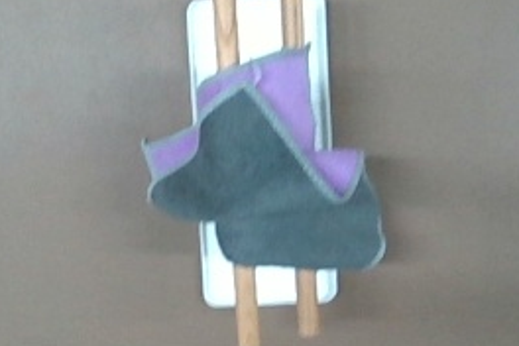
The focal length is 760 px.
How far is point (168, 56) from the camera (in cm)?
59.9
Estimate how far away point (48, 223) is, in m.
0.619
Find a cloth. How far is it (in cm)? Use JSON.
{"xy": [289, 203], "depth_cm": 46.3}
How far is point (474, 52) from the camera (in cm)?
58.8
